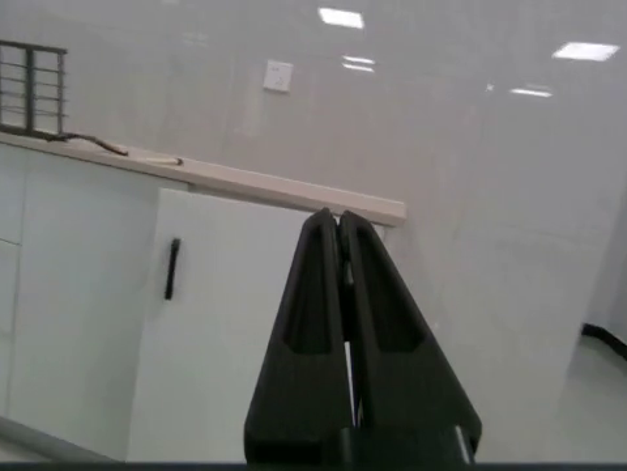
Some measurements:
Who's farther from the camera here, the door at (218, 326) or the surface at (551, 394)?
A. the door at (218, 326) B. the surface at (551, 394)
Answer: B
does the surface at (188, 69) sit further than 1 meter away from the lens
A. No B. Yes
Answer: B
Which one is closer up, the surface at (447, 169) or the surface at (34, 236)?
A. the surface at (447, 169) B. the surface at (34, 236)
Answer: B
Work out how far the surface at (220, 259) is from the camera's viewpoint.
A. 0.26 meters B. 0.47 meters C. 0.84 meters
Answer: C
I need to know if the surface at (598, 149) is closer than 0.58 meters to the camera.
A. No B. Yes
Answer: A
What is the true 3D distance from the surface at (34, 236) to the door at (218, 326)?
A. 0.51 meters B. 0.25 meters C. 1.05 meters D. 0.12 meters
Answer: A
Taking depth into account, what's the distance between the surface at (598, 149) and the surface at (447, 169)?
A. 0.15 meters B. 0.41 meters C. 0.25 meters
Answer: B
What depth does the camera see the surface at (466, 26) at?
A. 1.23 meters B. 0.87 meters
Answer: A
